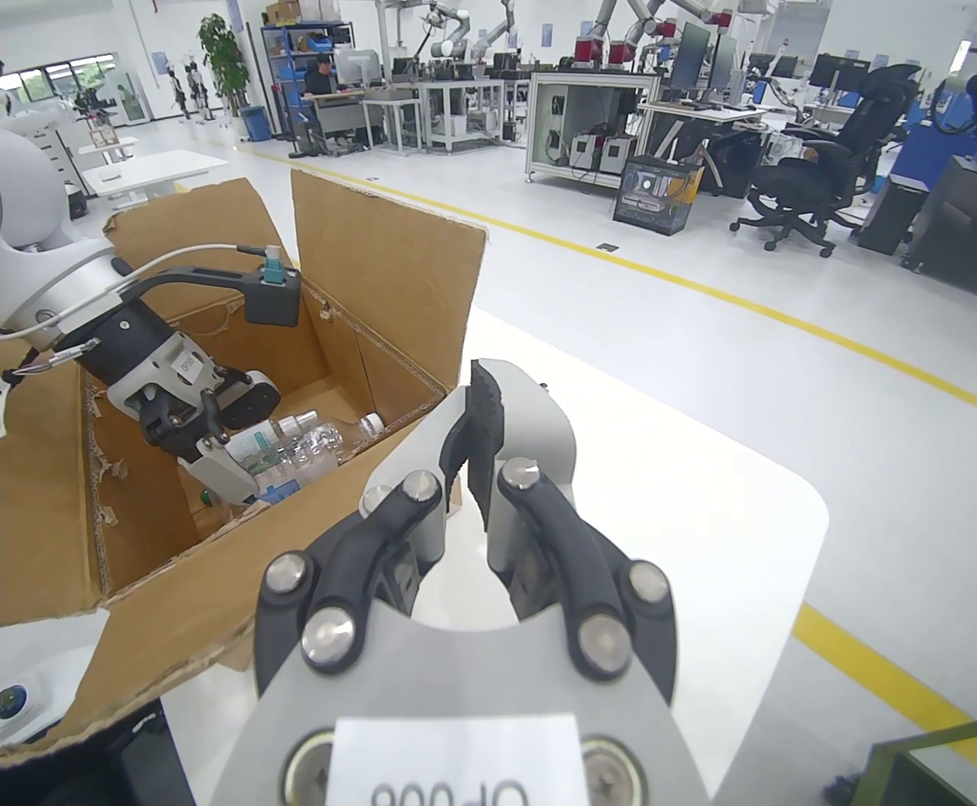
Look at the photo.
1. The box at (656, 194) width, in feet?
Approximately 1.6 ft
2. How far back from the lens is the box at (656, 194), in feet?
Approximately 7.8 ft
